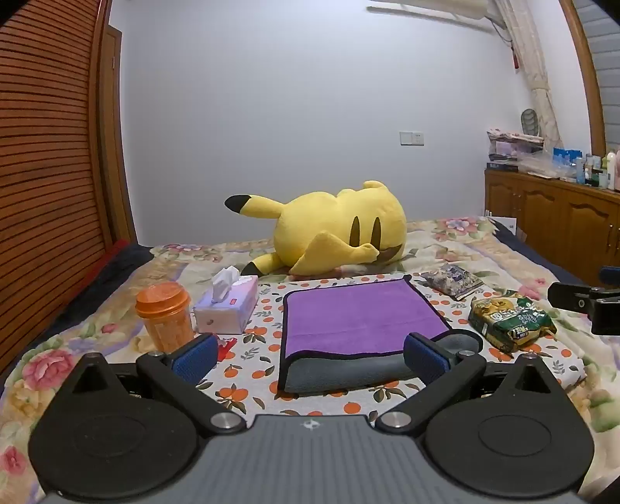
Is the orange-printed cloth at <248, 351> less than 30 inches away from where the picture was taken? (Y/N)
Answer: Y.
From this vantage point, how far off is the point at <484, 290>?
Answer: I'd say 23.4 inches.
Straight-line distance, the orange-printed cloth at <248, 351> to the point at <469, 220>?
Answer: That's roughly 42.9 inches.
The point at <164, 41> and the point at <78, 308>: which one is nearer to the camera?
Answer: The point at <78, 308>.
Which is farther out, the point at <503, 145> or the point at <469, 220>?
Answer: The point at <503, 145> is further away.
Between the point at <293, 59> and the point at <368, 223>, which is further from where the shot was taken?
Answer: Farther: the point at <293, 59>
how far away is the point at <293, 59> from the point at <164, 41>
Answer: About 38.4 inches.
